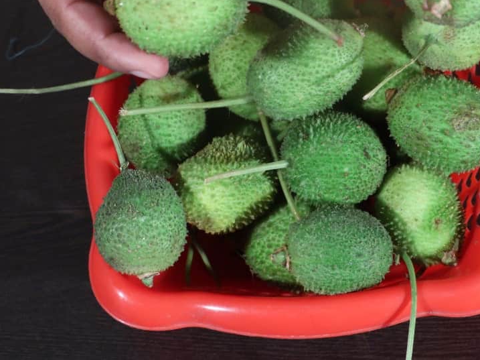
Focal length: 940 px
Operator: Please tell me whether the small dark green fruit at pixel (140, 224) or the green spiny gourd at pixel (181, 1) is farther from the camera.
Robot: In terms of distance to the camera, between the small dark green fruit at pixel (140, 224) and the green spiny gourd at pixel (181, 1) the larger belongs to the small dark green fruit.
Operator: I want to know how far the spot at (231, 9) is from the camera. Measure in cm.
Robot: The spot at (231, 9) is at a depth of 37.9 cm.
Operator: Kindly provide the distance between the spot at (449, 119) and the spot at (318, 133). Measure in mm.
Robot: Between the spot at (449, 119) and the spot at (318, 133), the distance is 63 mm.
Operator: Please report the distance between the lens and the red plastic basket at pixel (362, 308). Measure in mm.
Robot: The distance from the camera to the red plastic basket at pixel (362, 308) is 434 mm.
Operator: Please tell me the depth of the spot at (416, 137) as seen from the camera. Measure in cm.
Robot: The spot at (416, 137) sits 45.2 cm from the camera.
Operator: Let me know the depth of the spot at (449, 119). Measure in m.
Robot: The spot at (449, 119) has a depth from the camera of 0.441 m.
